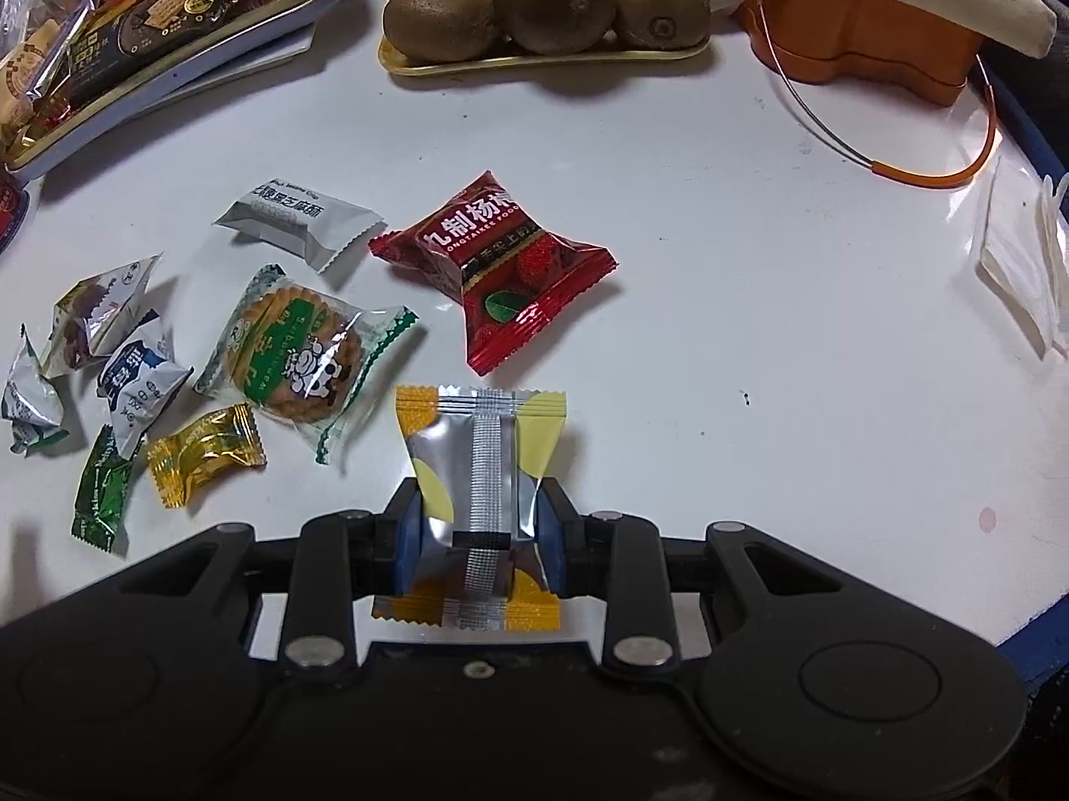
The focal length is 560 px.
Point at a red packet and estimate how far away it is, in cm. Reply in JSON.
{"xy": [496, 265], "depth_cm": 19.1}
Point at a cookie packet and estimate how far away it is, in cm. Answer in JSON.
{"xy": [297, 359], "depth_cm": 20.4}
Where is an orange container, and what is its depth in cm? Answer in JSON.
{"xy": [860, 37], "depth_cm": 21.5}
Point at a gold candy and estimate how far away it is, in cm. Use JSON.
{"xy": [208, 456], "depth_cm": 20.2}
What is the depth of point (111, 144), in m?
0.338
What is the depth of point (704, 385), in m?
0.196
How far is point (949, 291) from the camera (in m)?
0.188
